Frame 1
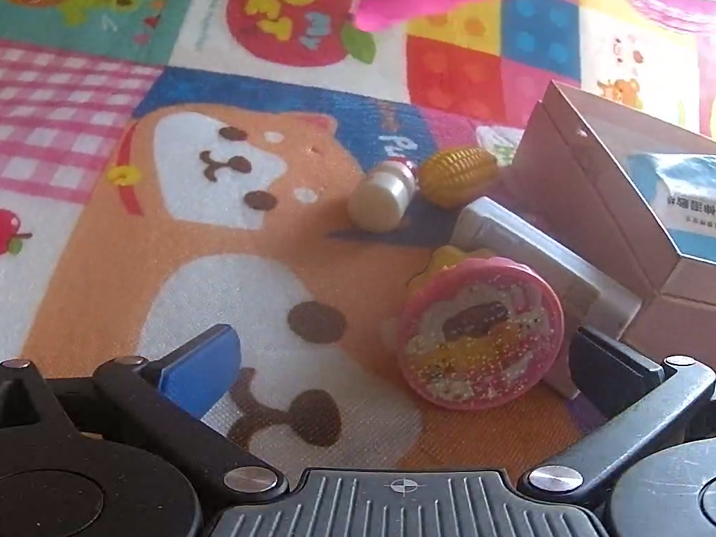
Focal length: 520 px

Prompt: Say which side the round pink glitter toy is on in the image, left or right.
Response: Right

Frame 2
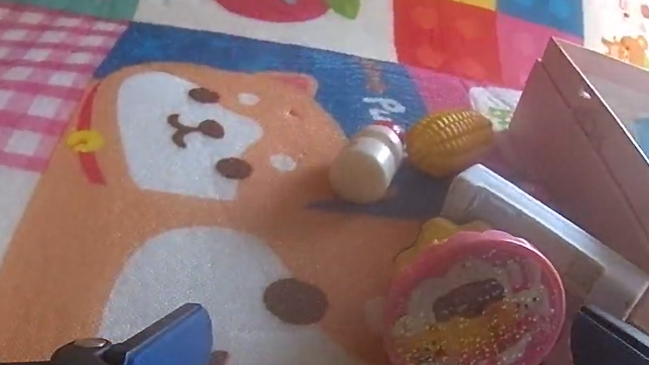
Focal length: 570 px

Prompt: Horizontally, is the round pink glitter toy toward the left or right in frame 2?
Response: Right

